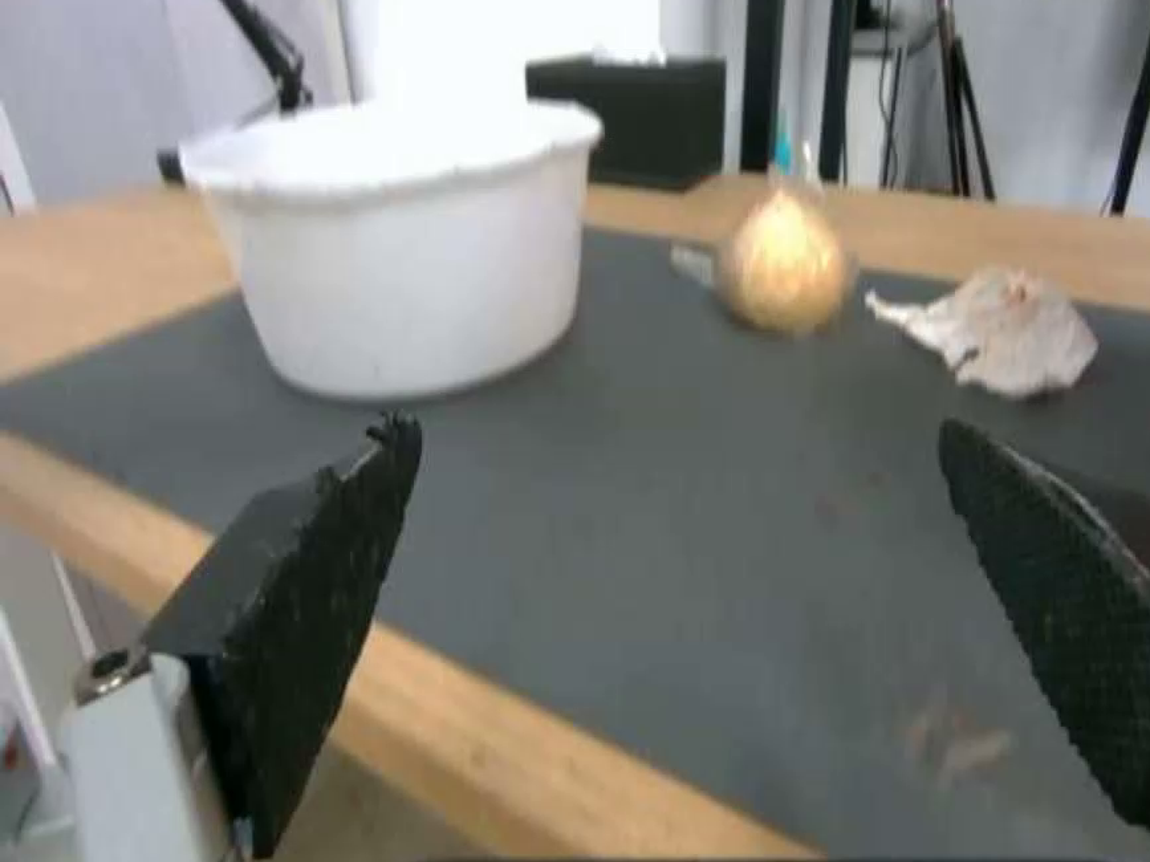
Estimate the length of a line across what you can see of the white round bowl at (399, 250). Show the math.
Real size ≈ 18.2 cm
Endpoints: (227, 250), (578, 250)
Size in the image = 578 − 227 = 351 px
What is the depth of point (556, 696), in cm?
20.8
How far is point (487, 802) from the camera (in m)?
0.187
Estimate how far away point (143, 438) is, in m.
0.334
